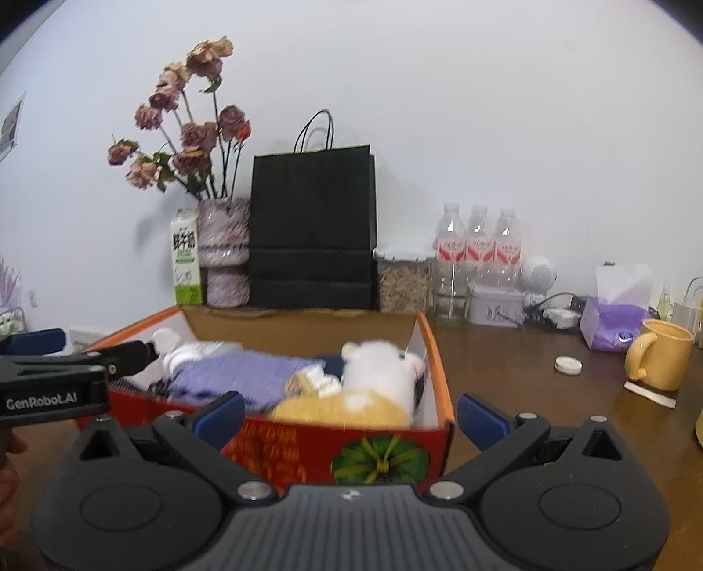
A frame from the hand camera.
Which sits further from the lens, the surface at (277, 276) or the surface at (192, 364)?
The surface at (277, 276)
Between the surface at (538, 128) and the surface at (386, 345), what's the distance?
66.0 centimetres
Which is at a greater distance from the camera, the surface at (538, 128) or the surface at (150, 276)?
The surface at (150, 276)
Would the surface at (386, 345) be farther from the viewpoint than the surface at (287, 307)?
No
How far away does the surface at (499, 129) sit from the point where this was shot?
57.7 centimetres
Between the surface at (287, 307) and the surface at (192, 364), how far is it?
39.7 centimetres
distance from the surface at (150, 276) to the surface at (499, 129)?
99.0 centimetres
